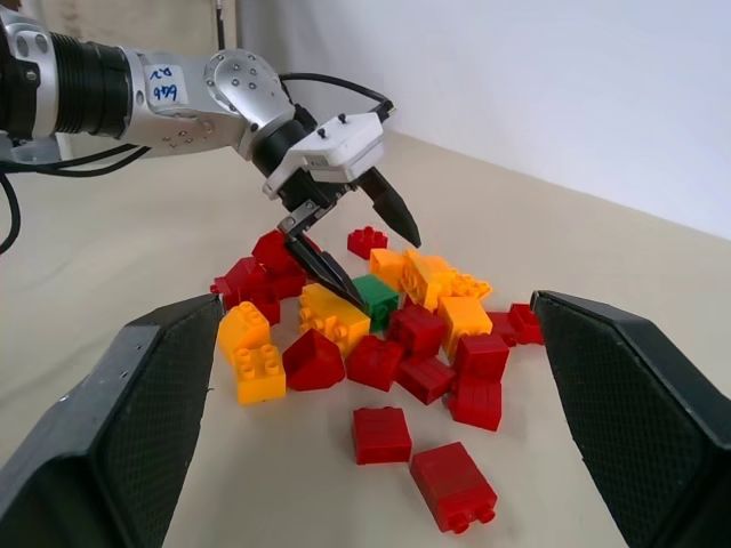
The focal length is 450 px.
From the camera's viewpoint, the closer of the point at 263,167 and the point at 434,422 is the point at 434,422.
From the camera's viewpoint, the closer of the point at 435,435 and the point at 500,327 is the point at 435,435.
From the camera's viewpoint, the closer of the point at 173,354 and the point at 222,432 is the point at 173,354.
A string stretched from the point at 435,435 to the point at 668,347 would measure 21 cm.
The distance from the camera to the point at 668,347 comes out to 7 cm.
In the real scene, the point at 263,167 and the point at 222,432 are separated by 18 cm, point to point.
